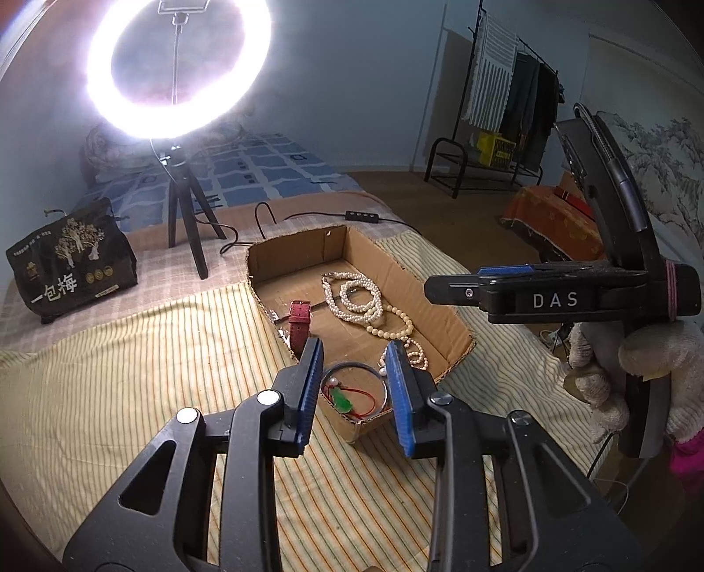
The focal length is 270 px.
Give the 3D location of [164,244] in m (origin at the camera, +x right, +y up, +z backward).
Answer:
(-0.355, 0.063, -0.422)

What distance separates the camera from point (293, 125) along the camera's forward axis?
4.859ft

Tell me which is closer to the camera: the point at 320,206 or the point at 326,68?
the point at 320,206

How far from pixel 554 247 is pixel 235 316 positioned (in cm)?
164.5

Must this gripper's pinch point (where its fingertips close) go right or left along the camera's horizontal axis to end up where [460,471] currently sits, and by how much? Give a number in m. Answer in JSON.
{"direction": "right", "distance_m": 0.026}

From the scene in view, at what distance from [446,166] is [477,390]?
7.640 ft

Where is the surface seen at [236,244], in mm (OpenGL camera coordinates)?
(-203, 59, -447)

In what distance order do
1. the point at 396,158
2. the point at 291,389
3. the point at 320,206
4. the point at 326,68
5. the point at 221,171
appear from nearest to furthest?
the point at 291,389 → the point at 320,206 → the point at 221,171 → the point at 326,68 → the point at 396,158

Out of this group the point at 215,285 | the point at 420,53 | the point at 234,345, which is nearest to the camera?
the point at 234,345

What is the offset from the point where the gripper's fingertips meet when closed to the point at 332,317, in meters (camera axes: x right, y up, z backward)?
(-0.024, -0.015, -0.212)

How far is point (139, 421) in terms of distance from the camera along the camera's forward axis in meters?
0.186

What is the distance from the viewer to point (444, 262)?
0.464 m

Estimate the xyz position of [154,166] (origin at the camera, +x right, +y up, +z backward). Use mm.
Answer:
(-792, 448, -806)

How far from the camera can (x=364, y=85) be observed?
4.912 feet

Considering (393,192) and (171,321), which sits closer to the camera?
(171,321)

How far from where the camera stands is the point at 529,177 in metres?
2.570

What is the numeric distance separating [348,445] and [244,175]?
2.660ft

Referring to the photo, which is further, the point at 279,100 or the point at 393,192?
the point at 393,192

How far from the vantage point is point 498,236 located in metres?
1.412

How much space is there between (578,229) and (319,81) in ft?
5.756

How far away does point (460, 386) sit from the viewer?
0.922ft

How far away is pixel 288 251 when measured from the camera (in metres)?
0.377

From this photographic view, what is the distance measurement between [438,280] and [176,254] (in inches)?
17.13

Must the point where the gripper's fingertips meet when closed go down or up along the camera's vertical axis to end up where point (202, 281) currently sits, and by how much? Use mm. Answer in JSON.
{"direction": "up", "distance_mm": 30}

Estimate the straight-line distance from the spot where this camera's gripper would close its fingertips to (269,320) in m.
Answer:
0.145

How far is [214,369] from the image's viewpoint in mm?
259

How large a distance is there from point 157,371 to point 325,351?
0.203m
